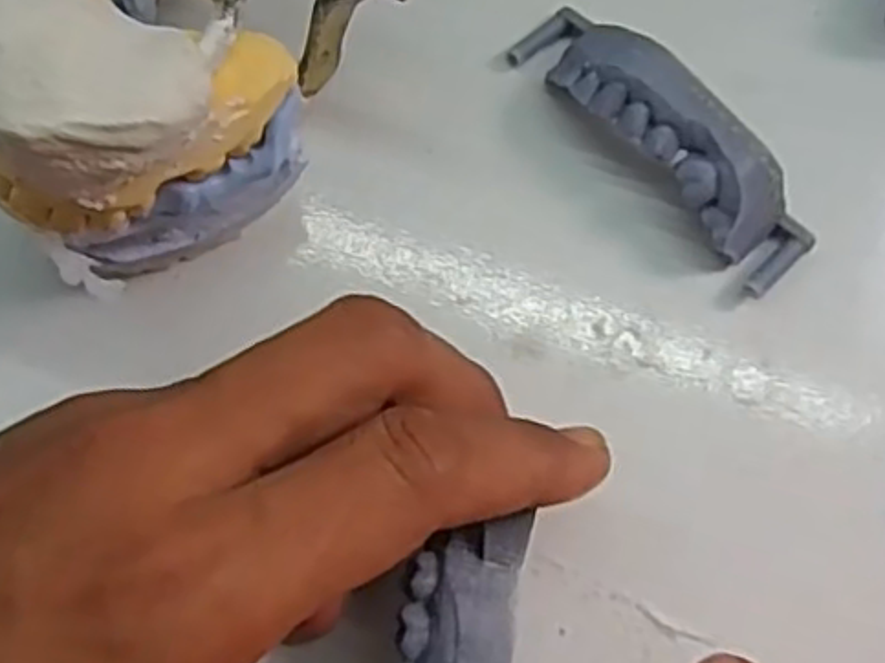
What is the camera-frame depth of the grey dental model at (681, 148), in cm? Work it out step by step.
Opposite edges: (547, 18), (798, 261)
Actual size across the view ≈ 8.2 cm
Size in pixels = sqrt((798 - 547)^2 + (261 - 18)^2) = 349 px
Focal length ≈ 1050 px
Distance from the camera = focal length * actual size / size in pixels = 1050 * 8.2 / 349 = 24.7 cm
